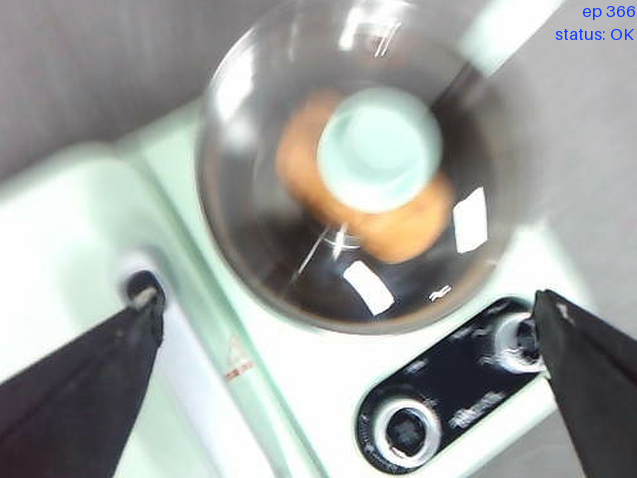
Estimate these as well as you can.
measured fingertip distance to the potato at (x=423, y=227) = 6 in.
